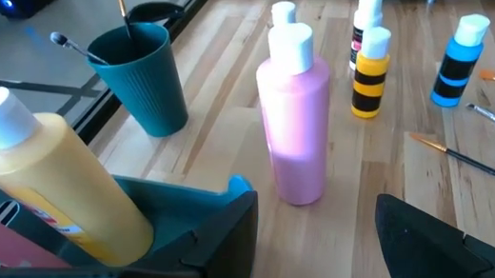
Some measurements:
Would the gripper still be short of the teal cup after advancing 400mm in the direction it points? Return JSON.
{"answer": false}
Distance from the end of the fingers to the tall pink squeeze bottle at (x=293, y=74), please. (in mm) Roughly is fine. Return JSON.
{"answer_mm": 109}
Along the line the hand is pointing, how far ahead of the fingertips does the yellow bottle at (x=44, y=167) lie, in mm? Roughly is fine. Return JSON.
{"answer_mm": 61}
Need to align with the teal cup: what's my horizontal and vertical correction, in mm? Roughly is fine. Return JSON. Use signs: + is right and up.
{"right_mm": -156, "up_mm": 31}
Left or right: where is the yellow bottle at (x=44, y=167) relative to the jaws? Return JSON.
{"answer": "left"}
